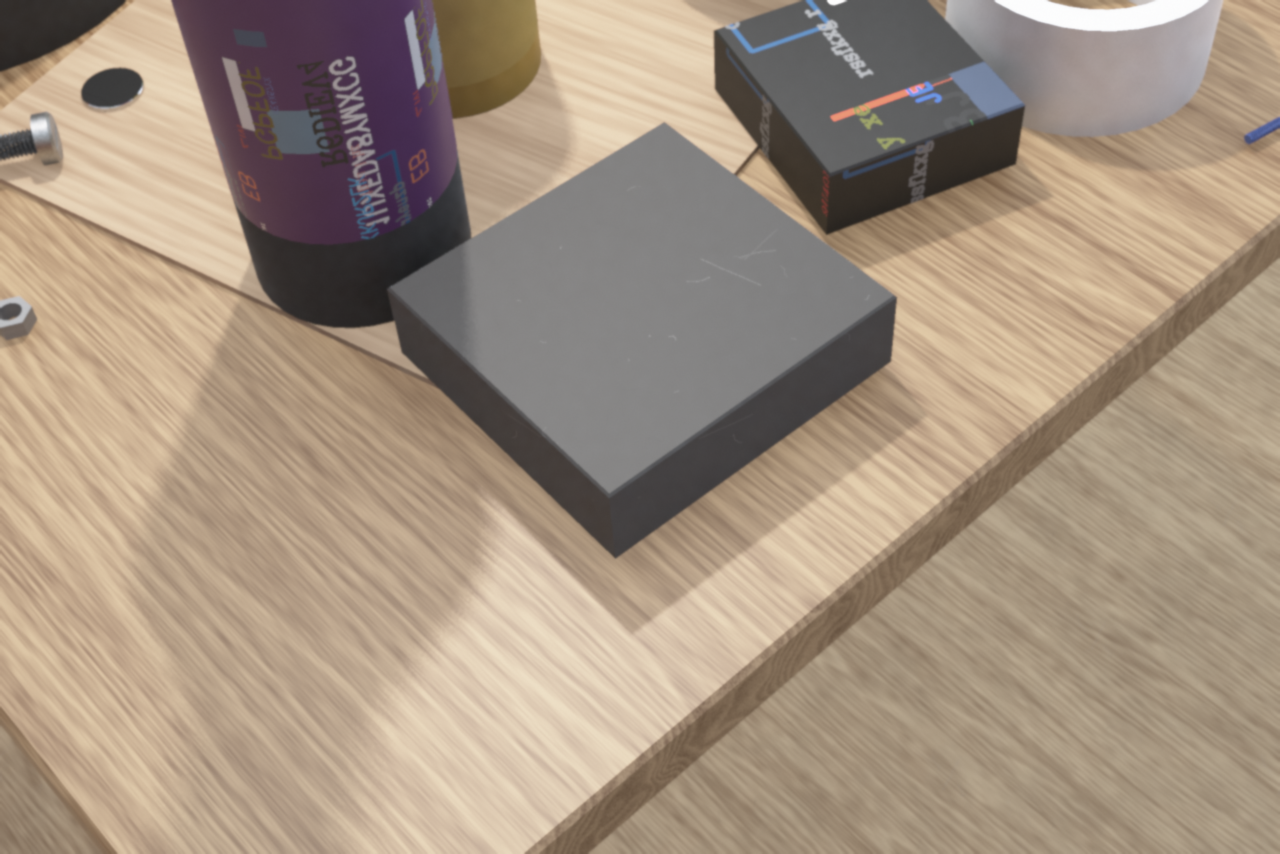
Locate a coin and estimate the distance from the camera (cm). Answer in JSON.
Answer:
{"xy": [112, 89], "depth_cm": 67.9}

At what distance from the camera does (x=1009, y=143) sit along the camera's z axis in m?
0.621

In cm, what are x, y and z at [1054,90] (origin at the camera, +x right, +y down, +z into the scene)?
(14.7, -11.9, 63.0)

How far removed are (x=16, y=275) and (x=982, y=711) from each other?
38.56 inches

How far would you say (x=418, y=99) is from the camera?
0.544 meters

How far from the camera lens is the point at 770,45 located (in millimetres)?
635

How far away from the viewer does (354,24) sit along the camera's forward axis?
0.507 m

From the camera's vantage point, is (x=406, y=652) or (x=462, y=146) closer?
(x=406, y=652)

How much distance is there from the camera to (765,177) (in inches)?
25.13

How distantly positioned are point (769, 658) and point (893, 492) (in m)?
0.070

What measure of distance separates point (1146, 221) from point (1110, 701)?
882 millimetres

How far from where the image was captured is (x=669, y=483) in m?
0.527

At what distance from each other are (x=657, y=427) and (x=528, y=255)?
83mm

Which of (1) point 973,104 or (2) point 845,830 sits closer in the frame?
(1) point 973,104

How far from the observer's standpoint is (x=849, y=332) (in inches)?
21.46

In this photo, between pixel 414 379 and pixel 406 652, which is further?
pixel 414 379

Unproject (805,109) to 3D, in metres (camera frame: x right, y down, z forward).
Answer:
(0.057, -0.109, 0.613)

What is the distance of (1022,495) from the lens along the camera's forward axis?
155.5cm

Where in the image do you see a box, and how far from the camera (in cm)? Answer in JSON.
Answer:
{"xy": [643, 333], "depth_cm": 54.7}
